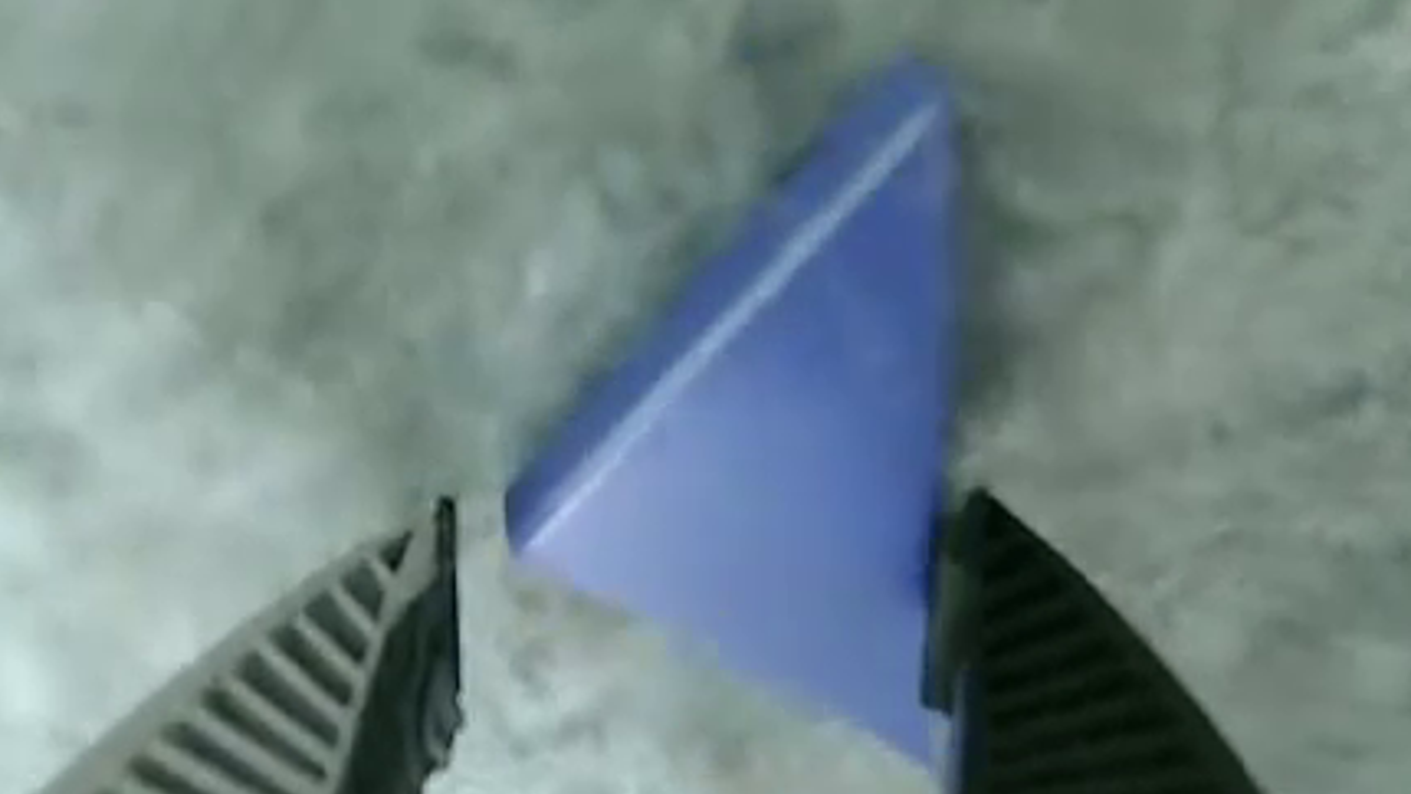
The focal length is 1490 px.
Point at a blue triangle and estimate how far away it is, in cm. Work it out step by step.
Location: (759, 438)
Opposite edges: (573, 398), (954, 416)
Apparent span = sqrt((954 - 573)**2 + (416 - 398)**2) = 381 px
Physical span ~ 2.9 cm
Distance = focal length * physical span / apparent span = 1490 * 2.9 / 381 = 11.3 cm
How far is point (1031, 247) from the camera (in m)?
0.114
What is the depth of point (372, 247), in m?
0.109
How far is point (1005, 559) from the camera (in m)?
0.115
